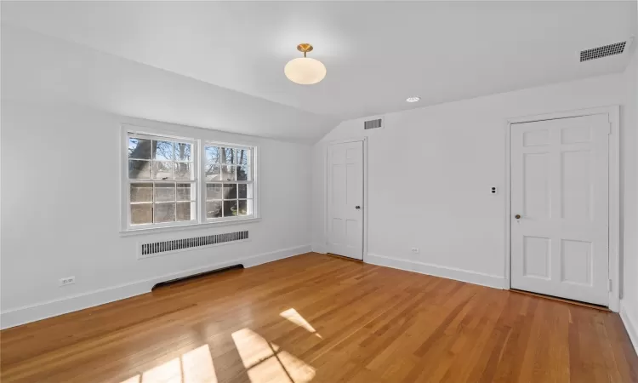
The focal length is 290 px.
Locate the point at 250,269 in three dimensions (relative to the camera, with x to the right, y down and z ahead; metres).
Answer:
(-1.17, 1.33, 4.98)

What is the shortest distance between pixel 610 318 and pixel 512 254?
1.08 metres

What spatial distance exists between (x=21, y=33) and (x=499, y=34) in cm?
388

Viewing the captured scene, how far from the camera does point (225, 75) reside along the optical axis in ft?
10.5

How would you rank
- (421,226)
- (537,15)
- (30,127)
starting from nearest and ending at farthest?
(537,15), (30,127), (421,226)

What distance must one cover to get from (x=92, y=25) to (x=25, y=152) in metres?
1.75

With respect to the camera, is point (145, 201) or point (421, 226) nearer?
point (145, 201)

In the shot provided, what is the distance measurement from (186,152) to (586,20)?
4.68 m

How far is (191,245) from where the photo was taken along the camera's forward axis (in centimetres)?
440

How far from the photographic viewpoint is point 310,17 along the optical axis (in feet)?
6.93

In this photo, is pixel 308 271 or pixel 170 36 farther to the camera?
pixel 308 271

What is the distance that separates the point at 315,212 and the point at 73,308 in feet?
13.5

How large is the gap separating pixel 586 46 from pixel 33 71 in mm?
5064

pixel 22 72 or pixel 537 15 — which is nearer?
pixel 537 15

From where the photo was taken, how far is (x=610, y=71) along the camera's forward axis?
3.19 meters

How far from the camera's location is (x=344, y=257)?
5.70 m

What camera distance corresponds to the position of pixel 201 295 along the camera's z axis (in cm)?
374

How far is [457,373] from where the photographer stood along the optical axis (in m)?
2.17

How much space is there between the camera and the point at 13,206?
9.61ft

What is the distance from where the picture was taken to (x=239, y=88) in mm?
3658

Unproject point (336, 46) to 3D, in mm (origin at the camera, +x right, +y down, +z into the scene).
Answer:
(153, -1272, 2551)

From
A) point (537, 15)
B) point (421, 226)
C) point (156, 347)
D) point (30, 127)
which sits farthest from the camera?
point (421, 226)

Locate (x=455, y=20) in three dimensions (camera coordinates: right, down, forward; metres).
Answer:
(1.02, -1.28, 2.16)
